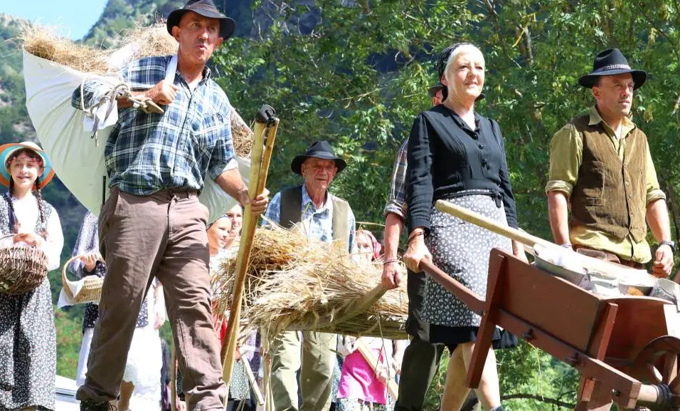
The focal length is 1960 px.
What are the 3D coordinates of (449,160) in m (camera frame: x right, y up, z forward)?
(0.57, 0.23, 10.18)

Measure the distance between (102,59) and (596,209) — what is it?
2.95m

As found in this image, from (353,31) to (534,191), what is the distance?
11.3 feet

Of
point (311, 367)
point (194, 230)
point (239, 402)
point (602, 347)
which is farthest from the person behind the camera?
point (239, 402)

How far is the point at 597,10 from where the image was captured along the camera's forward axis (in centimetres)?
2339

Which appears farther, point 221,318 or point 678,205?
point 678,205

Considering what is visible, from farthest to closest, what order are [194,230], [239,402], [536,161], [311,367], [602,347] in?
[536,161]
[239,402]
[311,367]
[194,230]
[602,347]

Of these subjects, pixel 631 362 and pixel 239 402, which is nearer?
pixel 631 362

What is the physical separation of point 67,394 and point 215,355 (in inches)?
491

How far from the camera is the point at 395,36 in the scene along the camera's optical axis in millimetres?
25442

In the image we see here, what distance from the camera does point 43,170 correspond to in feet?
47.6

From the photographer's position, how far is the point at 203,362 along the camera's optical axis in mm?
9766

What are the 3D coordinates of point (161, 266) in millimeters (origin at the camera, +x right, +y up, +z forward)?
(-916, -309, 10029)

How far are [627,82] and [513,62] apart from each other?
14569 mm

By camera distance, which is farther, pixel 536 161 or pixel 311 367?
pixel 536 161

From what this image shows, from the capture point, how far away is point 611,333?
8.08 meters

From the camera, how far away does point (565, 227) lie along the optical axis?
11.1 meters

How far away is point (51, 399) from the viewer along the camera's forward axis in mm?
13942

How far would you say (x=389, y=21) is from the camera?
2549 centimetres

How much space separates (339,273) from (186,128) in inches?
65.7

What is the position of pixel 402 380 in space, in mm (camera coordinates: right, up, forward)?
(327, -910, 10186)

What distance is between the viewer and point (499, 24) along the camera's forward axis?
26345 millimetres

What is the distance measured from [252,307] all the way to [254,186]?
4.30 feet
